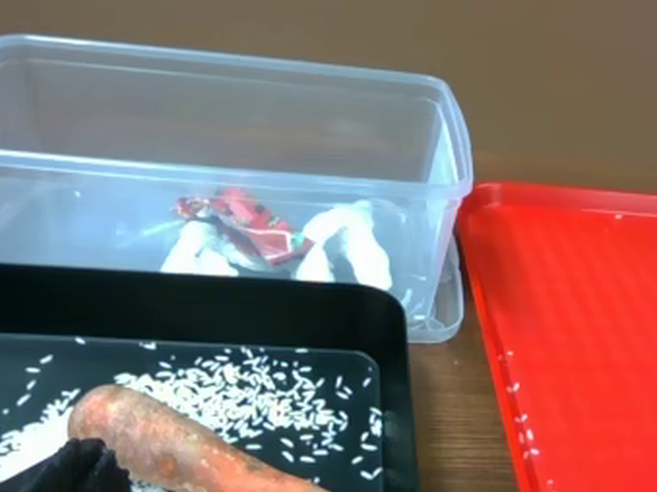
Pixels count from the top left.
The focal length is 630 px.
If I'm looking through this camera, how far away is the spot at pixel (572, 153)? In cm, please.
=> 60.2 cm
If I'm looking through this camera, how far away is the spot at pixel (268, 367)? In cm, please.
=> 34.5 cm
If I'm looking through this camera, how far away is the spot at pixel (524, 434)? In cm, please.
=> 30.9 cm
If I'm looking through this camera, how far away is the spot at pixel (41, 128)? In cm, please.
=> 49.4 cm
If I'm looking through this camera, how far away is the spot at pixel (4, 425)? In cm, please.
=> 31.0 cm
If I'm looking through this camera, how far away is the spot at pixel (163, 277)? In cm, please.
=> 34.7 cm
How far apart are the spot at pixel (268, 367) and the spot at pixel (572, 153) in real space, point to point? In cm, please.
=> 40.8 cm
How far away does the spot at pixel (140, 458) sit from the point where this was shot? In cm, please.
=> 26.8 cm
